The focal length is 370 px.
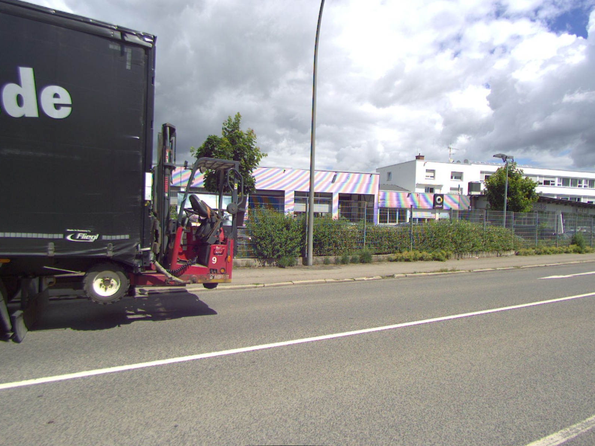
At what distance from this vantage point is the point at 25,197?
170 inches

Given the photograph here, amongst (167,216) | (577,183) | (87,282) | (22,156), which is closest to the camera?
(22,156)

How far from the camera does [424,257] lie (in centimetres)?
1498

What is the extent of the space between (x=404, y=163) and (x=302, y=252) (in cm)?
5014

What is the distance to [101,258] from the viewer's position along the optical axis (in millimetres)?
4876

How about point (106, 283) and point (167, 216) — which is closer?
point (106, 283)

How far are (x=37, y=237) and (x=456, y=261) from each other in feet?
44.3

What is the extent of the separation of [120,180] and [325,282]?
5742 millimetres

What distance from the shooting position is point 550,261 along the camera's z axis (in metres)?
16.3

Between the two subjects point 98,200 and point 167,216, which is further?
point 167,216

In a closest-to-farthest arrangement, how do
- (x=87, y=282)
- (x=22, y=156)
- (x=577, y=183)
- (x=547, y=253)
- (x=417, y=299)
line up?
(x=22, y=156), (x=87, y=282), (x=417, y=299), (x=547, y=253), (x=577, y=183)

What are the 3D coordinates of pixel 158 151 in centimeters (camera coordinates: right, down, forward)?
(-225, -112, 590)

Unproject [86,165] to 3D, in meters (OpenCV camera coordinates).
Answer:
(-2.71, -0.71, 4.65)

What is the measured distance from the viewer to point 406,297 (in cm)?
767

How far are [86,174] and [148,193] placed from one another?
0.84 meters

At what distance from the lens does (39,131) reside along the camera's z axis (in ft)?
14.3

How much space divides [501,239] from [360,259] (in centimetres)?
948

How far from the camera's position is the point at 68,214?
456cm

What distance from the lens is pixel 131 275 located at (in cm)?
524

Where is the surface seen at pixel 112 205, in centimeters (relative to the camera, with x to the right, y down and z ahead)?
(-243, -22, 477)

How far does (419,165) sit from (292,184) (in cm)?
2708

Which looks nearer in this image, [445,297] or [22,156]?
[22,156]

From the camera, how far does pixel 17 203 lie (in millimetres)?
4289
